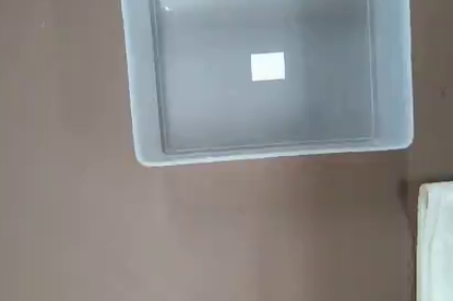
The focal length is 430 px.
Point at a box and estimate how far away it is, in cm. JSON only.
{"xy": [143, 140], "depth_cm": 51.7}
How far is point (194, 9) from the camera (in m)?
0.566
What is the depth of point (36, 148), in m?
0.585
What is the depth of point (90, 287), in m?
0.607
